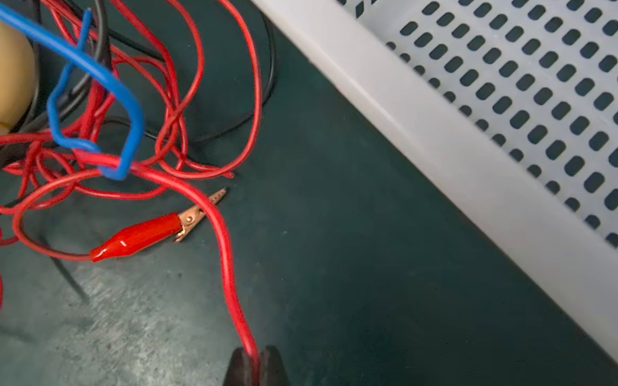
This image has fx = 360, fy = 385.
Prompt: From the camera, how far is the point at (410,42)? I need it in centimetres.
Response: 19.2 cm

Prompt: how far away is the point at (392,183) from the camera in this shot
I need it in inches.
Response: 7.2 in

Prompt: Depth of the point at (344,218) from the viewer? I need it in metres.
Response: 0.179 m

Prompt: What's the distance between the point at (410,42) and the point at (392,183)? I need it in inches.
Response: 2.8 in

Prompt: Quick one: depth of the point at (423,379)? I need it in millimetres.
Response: 166 mm

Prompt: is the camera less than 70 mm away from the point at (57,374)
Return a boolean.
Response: false

